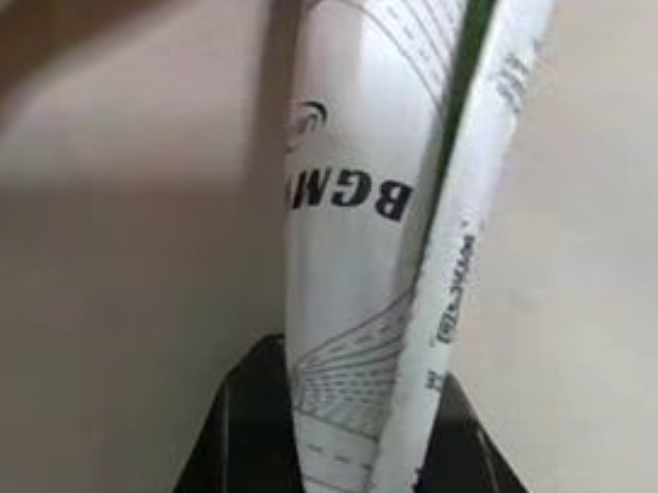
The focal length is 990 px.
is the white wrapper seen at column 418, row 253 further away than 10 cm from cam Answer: No
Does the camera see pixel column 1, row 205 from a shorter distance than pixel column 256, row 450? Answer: No
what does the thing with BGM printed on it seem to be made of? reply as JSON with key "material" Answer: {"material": "glossy paper or thin plastic"}
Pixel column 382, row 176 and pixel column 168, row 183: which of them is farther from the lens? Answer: pixel column 168, row 183
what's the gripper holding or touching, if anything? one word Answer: Wrapper
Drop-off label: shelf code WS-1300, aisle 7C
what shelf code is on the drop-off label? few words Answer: Shelf code WS-1300
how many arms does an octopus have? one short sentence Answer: An octopus has eight arms.
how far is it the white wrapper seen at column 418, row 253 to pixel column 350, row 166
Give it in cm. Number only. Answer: 0.8
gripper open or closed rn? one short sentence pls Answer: It looks closed on something.
